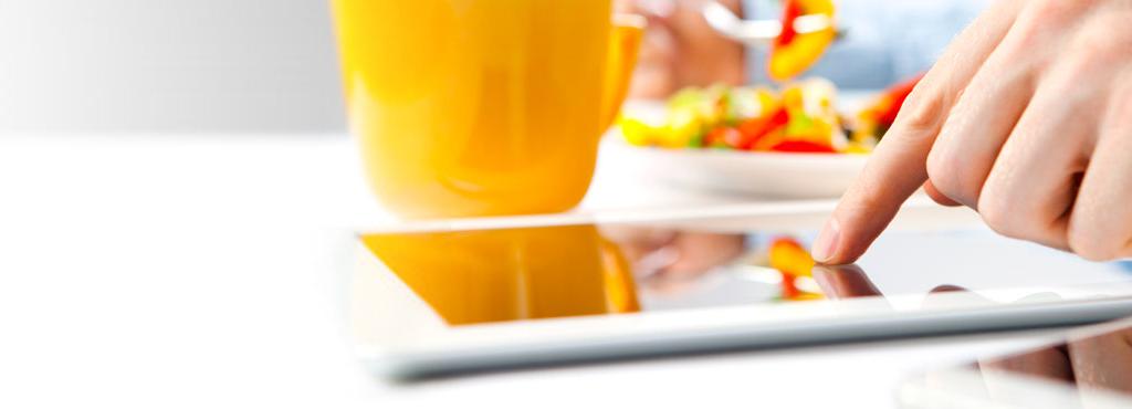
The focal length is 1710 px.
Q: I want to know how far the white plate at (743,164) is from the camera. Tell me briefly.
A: Depth: 105.5 cm.
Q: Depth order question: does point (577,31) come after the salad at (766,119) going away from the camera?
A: No.
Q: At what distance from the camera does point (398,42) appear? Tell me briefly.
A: 96.3 cm, roughly.
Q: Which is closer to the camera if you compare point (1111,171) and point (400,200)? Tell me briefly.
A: Point (1111,171), it seems.
